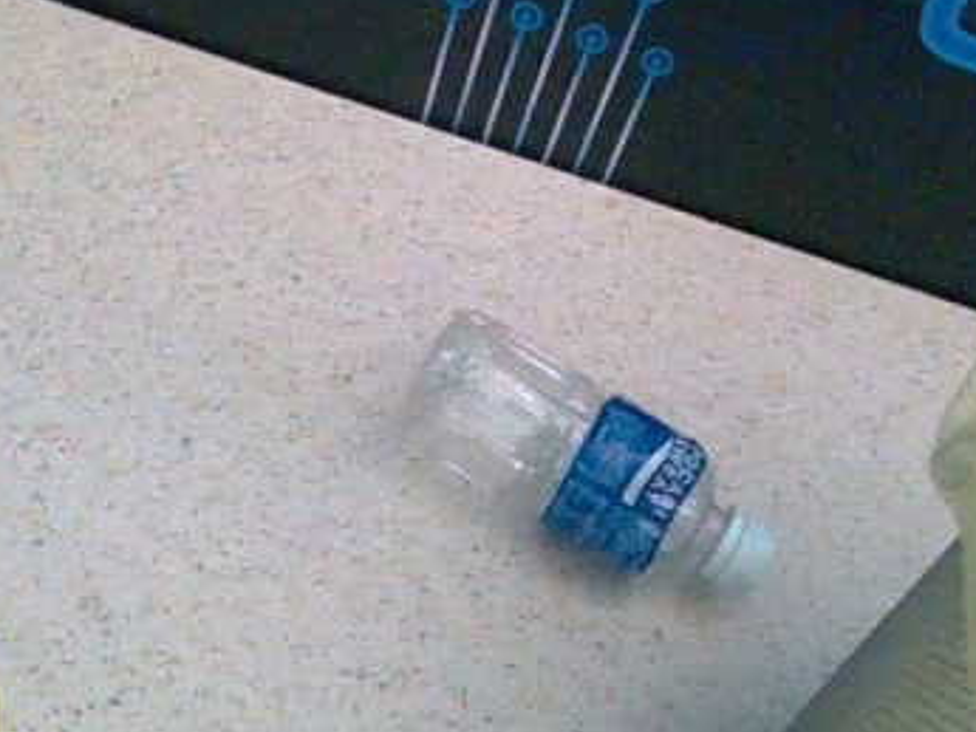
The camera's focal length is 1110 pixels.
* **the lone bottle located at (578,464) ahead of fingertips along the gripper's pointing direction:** 28.8 centimetres.
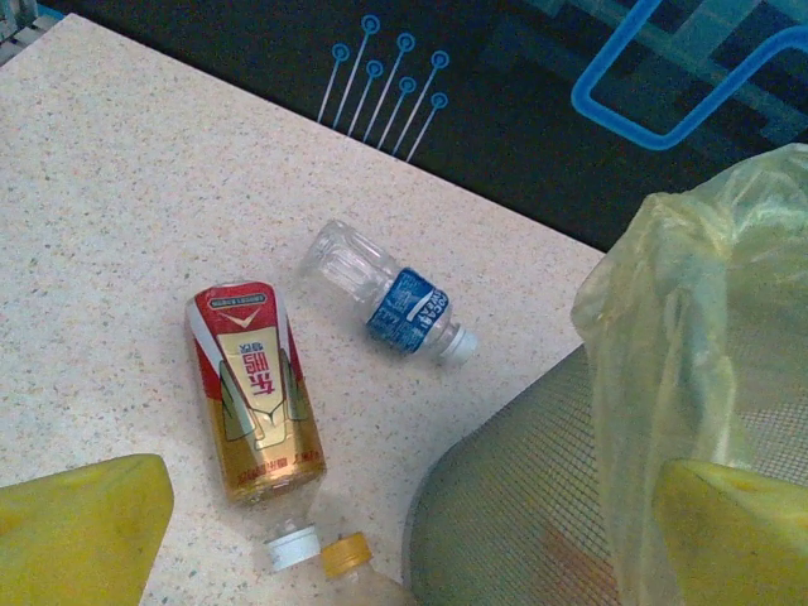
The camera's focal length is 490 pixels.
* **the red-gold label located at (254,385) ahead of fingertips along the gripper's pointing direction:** 18.1 centimetres.
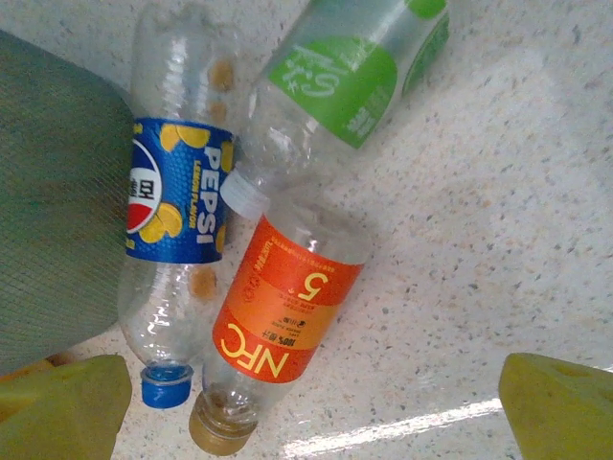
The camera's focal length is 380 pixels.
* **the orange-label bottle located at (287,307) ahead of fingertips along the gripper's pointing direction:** 7.3 centimetres.
